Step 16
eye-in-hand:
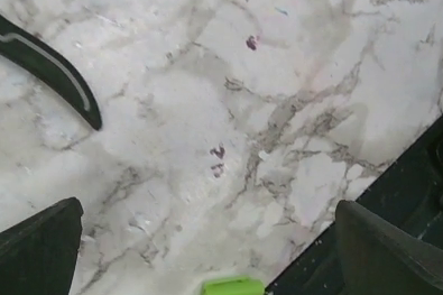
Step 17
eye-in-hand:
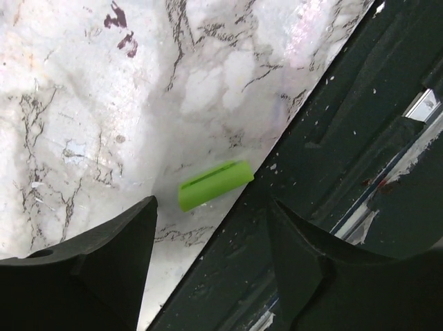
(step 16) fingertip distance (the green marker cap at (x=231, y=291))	0.143 m
